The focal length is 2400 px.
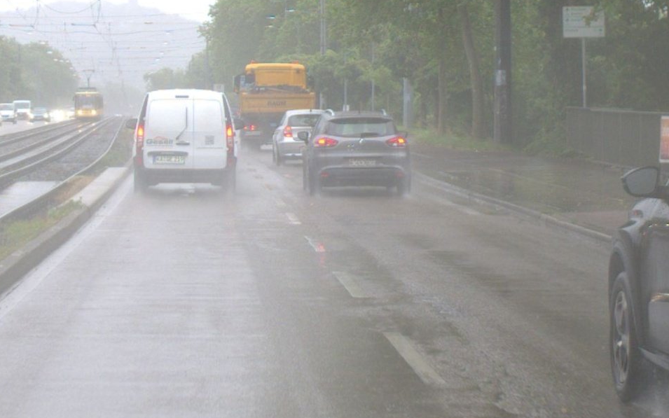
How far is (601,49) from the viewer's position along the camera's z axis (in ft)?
200

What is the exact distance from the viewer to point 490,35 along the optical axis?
73.1 m

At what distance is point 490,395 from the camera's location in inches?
487

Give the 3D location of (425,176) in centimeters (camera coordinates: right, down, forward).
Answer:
(149, -54, 3953)

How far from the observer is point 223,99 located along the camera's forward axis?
130ft

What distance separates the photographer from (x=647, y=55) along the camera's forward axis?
57065mm

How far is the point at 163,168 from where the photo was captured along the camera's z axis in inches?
1559

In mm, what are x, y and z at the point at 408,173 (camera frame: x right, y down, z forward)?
(1209, -575, 39582)

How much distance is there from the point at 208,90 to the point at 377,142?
2.93 metres

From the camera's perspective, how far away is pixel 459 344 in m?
15.2

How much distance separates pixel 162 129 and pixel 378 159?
11.8ft

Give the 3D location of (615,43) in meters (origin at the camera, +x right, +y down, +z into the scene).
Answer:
(7.42, -4.37, 63.66)

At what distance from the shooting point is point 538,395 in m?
12.7

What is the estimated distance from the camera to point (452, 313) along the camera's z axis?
1759cm
